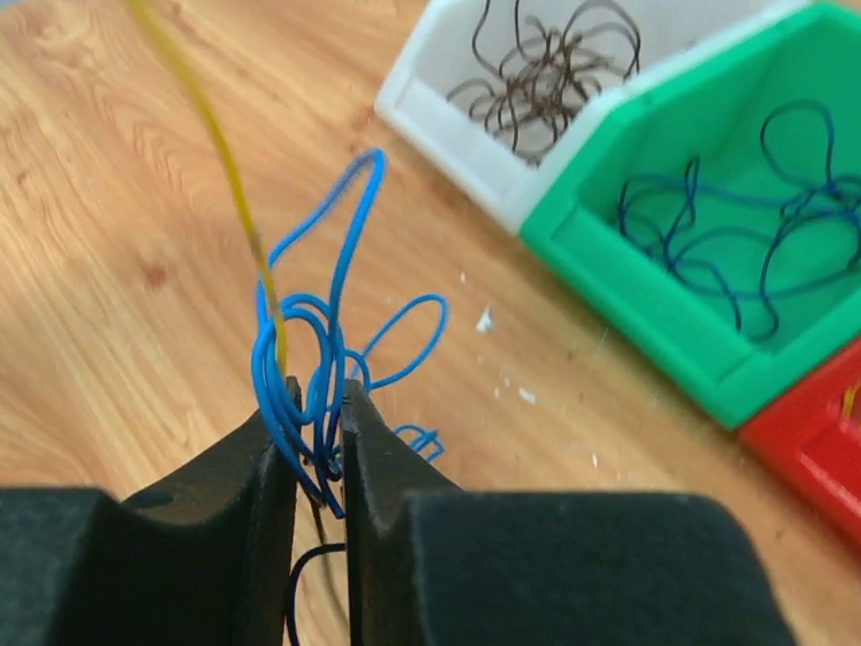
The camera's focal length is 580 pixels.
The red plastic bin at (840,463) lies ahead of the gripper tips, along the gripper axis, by 0.008 metres.
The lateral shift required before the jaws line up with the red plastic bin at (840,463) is 0.174 metres right.
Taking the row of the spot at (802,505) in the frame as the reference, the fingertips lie above it.
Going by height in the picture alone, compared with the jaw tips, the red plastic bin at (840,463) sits lower.
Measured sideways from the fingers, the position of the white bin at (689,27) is 0.200 metres right.
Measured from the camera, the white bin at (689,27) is 0.324 metres away.
